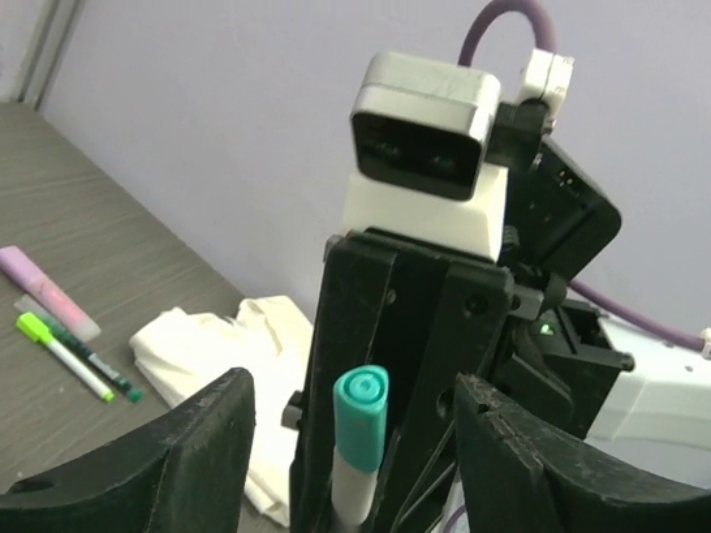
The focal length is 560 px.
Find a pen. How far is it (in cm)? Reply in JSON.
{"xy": [30, 325], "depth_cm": 48.5}
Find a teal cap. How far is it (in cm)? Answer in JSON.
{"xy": [363, 383], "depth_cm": 12.7}
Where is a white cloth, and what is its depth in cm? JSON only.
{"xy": [188, 345], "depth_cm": 55.3}
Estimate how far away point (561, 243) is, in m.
0.262
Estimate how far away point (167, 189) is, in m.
0.747
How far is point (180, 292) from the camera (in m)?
0.657
